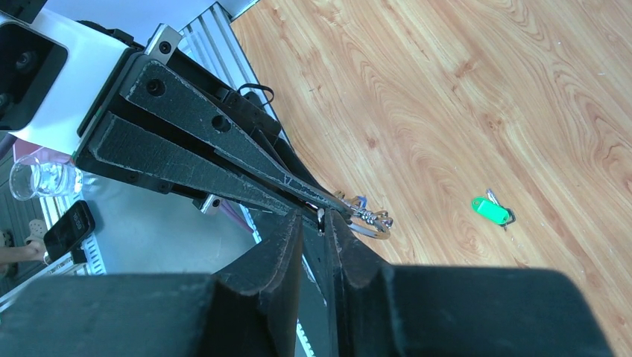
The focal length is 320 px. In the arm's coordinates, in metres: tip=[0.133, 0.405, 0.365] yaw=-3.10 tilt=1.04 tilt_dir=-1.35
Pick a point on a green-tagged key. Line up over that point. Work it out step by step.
Green-tagged key: at (493, 211)
Going straight down, the gripper lands at: (383, 218)
Gap right in the image ≈ 0.145 m
Gap up in the image ≈ 0.007 m
Image right, in the arm's axes = (cos(yaw), sin(yaw)) = (cos(-3.10), sin(-3.10)) = (-0.999, -0.042)
Image up, in the arm's axes = (-sin(yaw), cos(yaw)) = (0.042, -0.999)
Move = gap right · image right + gap up · image up = 0.145 · (-0.999, -0.042) + 0.007 · (0.042, -0.999) = (-0.145, -0.013) m
Goal = tip + move = (0.133, 0.405) + (-0.145, -0.013) = (-0.012, 0.392) m
Distance to move = √((-0.145)² + (-0.013)²) = 0.146 m
Lined up to begin with (within 0.02 m)? 0.146 ≥ 0.02, so no
